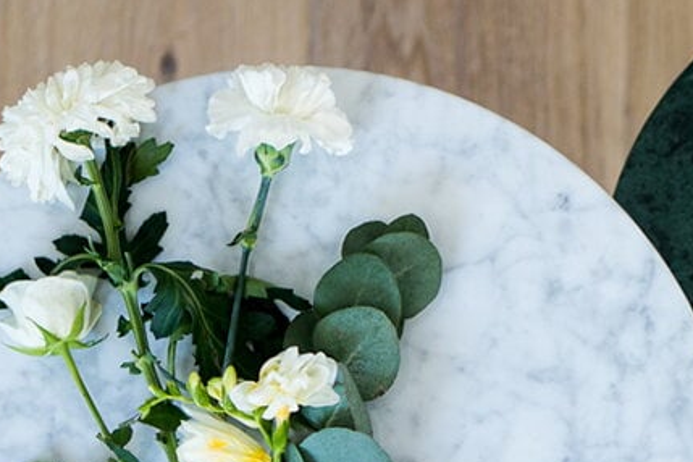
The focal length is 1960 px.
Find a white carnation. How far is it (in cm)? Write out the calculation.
Position in the image: (67, 113)
Edges: (4, 172), (139, 75)
Span in pixels = √((139 - 4)² + (172 - 75)²) = 166 px
Actual span ≈ 7.6 cm
Depth = focal length · actual span / span in pixels = 1960 · 7.6 / 166 = 89.7 cm
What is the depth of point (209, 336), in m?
0.909
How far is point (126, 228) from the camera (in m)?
0.959
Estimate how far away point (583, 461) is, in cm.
93.1
